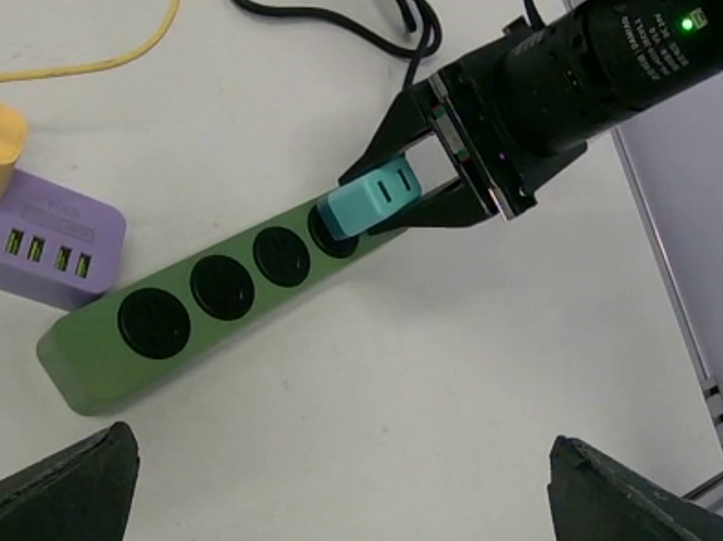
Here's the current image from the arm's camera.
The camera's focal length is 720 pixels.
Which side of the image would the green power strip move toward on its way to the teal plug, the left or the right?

Right

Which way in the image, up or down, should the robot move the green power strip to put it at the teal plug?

Up

